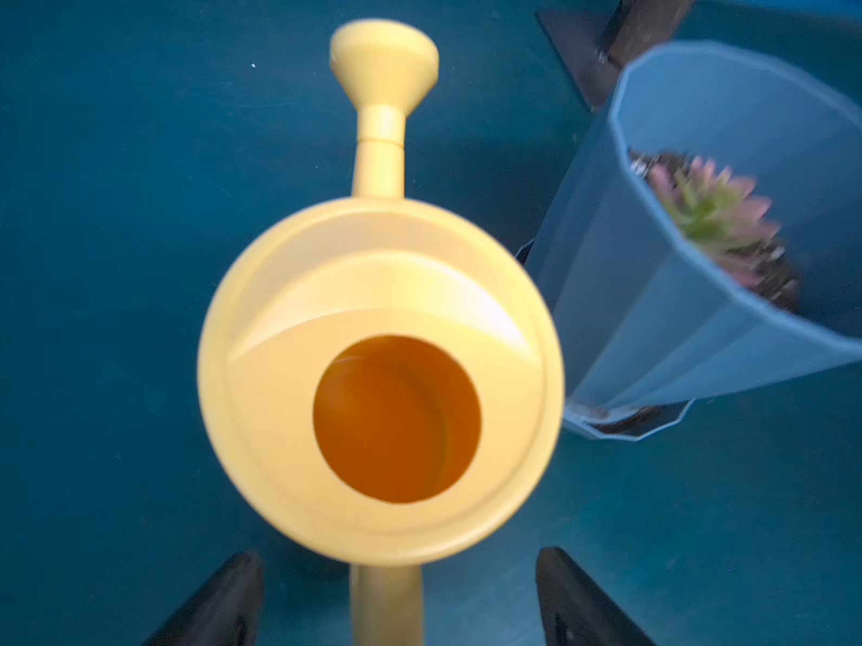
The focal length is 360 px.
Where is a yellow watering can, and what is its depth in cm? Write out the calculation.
Position in the image: (376, 332)
Edges: (202, 411), (525, 274)
Size in pixels = sqrt((525 - 202)^2 + (411 - 274)^2) = 351 px
Physical size ≈ 8.5 cm
Depth = focal length * physical size / size in pixels = 360 * 8.5 / 351 = 8.7 cm
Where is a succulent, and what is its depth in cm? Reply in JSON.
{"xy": [710, 203], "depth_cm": 14.7}
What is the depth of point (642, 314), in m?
0.133
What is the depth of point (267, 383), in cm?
8.3
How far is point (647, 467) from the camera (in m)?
0.215
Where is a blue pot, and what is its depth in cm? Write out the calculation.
Position in the image: (667, 335)
Edges: (682, 43), (759, 385)
Size in pixels = sqrt((759 - 682)^2 + (385 - 43)^2) = 351 px
Physical size ≈ 13.5 cm
Depth = focal length * physical size / size in pixels = 360 * 13.5 / 351 = 13.8 cm
